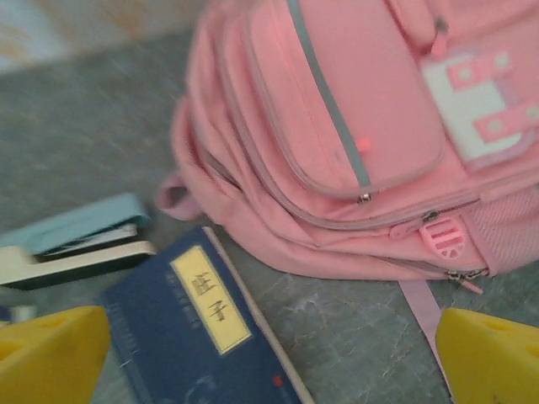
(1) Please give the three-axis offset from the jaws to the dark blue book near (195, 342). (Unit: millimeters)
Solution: 67 mm to the left, then 164 mm down, then 132 mm forward
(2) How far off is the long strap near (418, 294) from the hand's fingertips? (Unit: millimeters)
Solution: 265 mm
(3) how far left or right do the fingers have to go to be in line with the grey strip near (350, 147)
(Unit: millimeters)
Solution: 66 mm to the right
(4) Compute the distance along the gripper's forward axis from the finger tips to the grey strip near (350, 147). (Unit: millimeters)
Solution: 206 mm
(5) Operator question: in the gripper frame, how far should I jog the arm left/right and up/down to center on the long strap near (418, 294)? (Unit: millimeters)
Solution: 138 mm to the right, then 146 mm down
